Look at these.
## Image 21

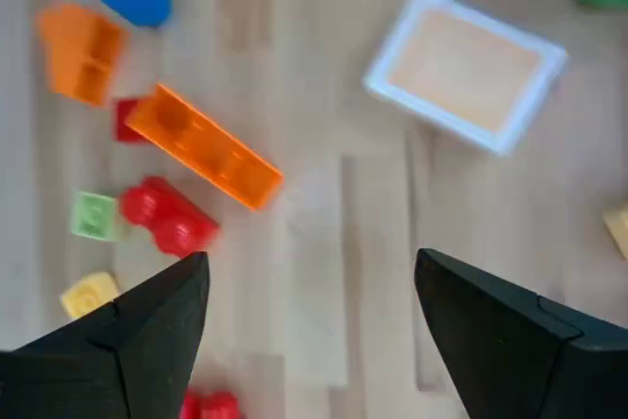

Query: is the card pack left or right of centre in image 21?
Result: right
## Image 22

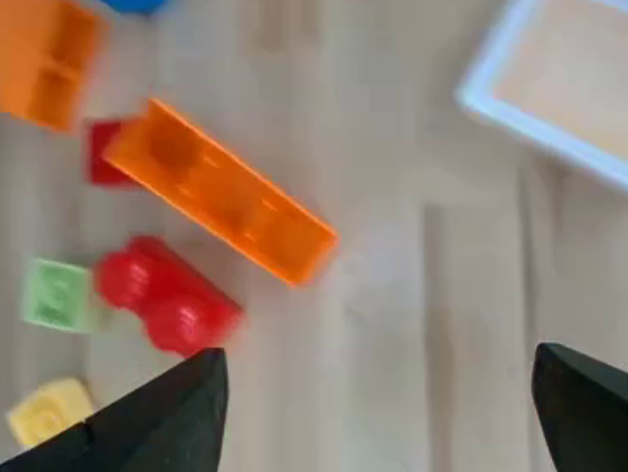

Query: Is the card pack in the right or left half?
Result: right
